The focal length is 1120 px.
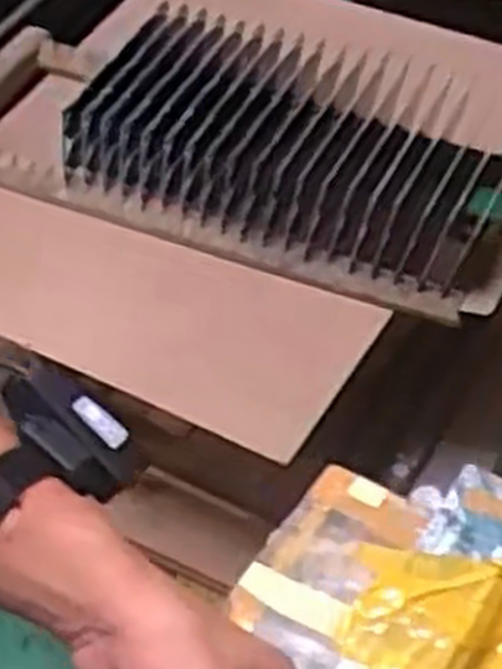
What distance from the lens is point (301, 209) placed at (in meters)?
0.861

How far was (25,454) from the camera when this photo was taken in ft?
1.683

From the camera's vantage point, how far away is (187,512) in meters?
0.987

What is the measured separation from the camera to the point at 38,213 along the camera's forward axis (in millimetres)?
989

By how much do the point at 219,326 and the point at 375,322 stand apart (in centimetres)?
14.3

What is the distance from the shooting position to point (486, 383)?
1125 mm

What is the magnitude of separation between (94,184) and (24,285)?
0.130m

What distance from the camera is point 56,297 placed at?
1.007 metres

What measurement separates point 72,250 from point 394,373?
1.182 ft

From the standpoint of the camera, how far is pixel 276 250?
0.898 m

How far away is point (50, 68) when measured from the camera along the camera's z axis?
1.095 metres

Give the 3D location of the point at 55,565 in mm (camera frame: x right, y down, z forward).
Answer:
(-86, 102, 490)

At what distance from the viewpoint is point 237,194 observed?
893 millimetres

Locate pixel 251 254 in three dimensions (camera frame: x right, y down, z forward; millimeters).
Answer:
(1, -63, 908)

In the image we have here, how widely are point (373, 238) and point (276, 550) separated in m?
0.312

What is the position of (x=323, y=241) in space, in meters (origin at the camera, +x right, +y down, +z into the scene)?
(0.057, -0.071, 0.872)

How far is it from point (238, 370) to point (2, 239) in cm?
25.0
